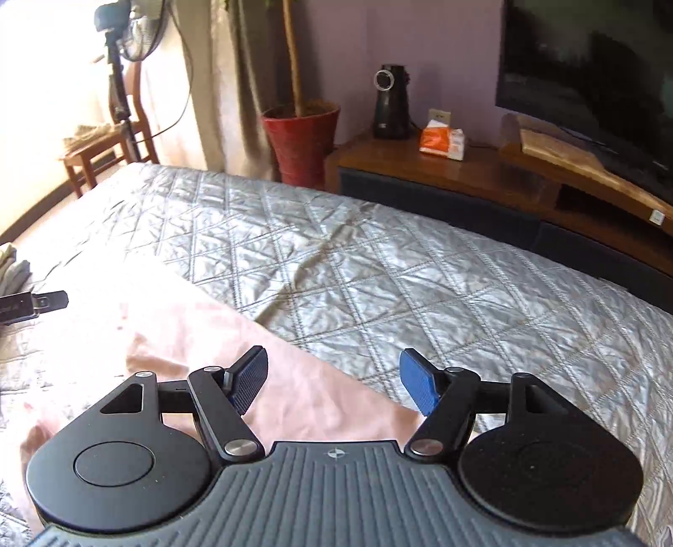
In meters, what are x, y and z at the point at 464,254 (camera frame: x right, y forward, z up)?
(0.132, 0.303, 0.029)

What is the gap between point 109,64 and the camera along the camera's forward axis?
644mm

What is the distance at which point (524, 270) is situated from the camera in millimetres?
285

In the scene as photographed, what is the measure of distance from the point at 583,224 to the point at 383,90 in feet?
2.23

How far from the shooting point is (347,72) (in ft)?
3.39

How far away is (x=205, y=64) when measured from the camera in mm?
860

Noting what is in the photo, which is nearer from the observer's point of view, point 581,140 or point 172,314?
point 172,314

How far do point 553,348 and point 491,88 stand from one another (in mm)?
995

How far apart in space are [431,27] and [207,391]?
3.905 ft

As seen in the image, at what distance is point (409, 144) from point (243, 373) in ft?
3.04

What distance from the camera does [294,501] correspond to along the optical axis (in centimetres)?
4.3

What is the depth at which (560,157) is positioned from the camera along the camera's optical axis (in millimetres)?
540

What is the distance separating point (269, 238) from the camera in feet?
1.08

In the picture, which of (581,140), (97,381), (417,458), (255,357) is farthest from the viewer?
(581,140)

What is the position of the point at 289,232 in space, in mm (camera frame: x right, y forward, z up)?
(-50, 335, 55)

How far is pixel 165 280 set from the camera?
293mm

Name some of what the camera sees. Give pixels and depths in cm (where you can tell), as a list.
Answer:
- red plant pot [301,139]: 86.4 cm
- wooden cabinet [463,181]: 70.6 cm
- dark television [589,72]

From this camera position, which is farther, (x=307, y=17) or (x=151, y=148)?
(x=151, y=148)
